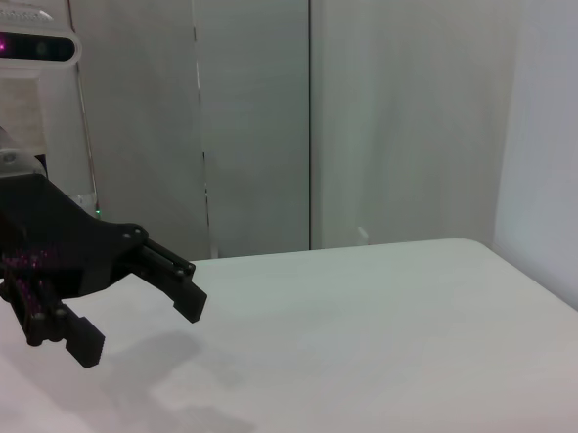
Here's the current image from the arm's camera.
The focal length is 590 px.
How far does the camera sit from the spot at (495,368)? Measure in inches. Reply in plain English.
Roughly 20.6 in.
How far does the camera sit from the spot at (227,47)? Measure in inches. Reply in plain English.
Roughly 68.2 in.
How far does the camera sit from the spot at (96,52)? Measure in inches. Reply in plain English.
Roughly 67.5 in.
How far does the camera sit from the spot at (209,153)? Measure in inches. Reply in plain English.
Roughly 73.6 in.
